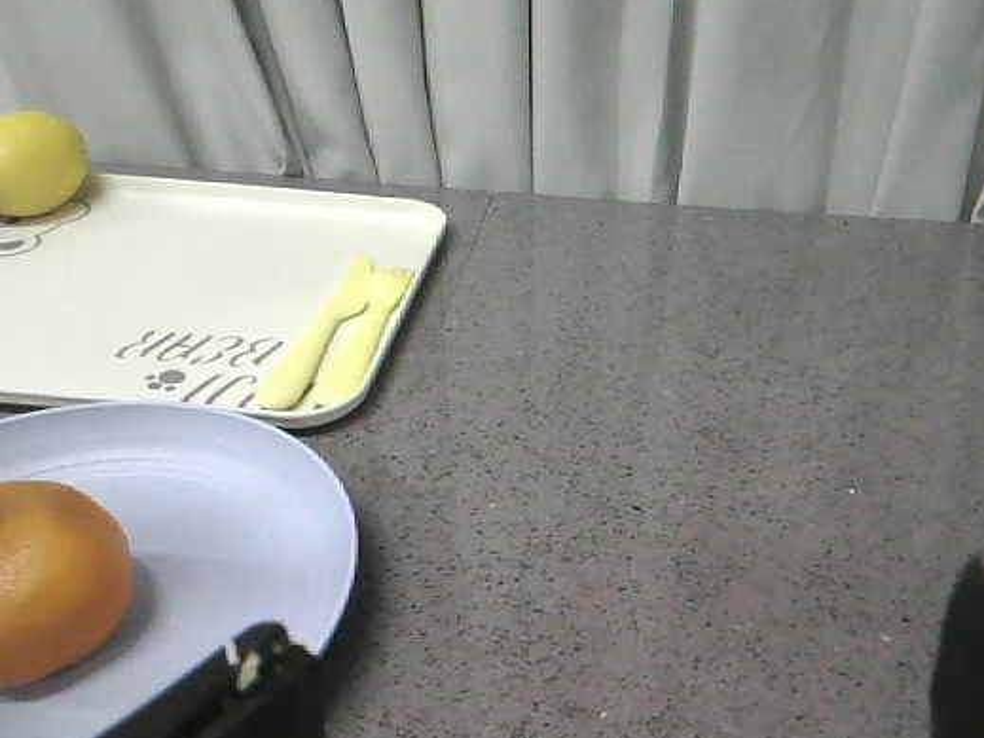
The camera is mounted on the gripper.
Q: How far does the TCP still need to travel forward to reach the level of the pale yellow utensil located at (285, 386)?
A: For the fingertips to be even with the pale yellow utensil located at (285, 386), the arm must advance 14.6 in.
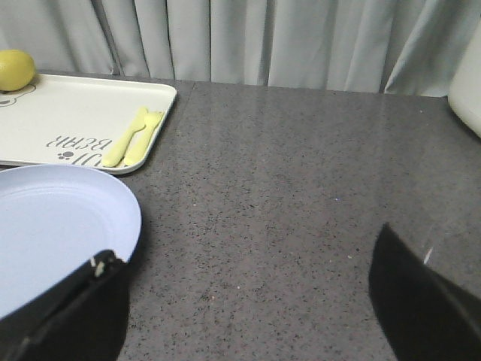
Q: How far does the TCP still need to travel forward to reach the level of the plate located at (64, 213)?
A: For the fingertips to be even with the plate located at (64, 213), the arm must advance 10.5 in.
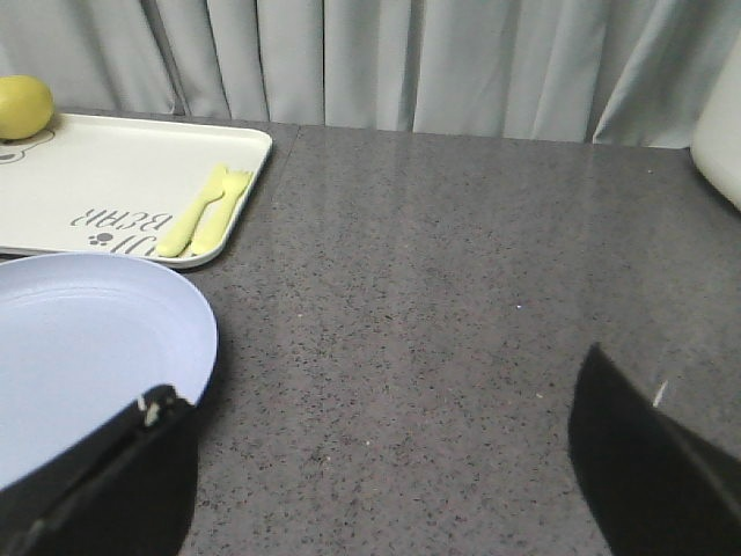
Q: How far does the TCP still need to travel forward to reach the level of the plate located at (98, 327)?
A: For the fingertips to be even with the plate located at (98, 327), the arm must advance 10.5 in.
